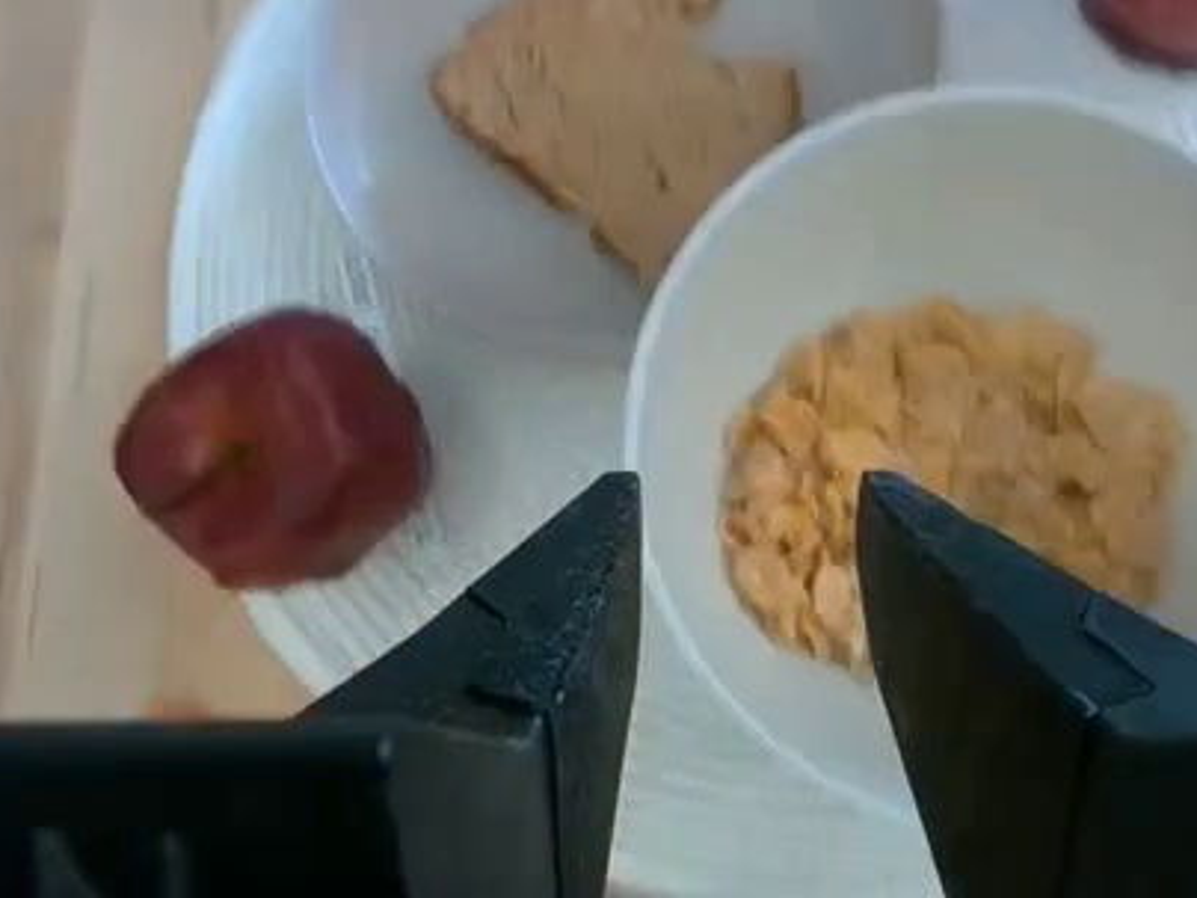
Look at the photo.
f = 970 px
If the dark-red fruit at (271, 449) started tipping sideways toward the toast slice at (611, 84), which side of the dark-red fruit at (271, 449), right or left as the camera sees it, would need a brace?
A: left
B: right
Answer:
B
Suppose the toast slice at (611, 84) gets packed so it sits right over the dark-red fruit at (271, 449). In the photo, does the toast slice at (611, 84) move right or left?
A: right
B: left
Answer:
B
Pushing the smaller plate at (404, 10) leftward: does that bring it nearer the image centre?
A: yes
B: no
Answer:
B
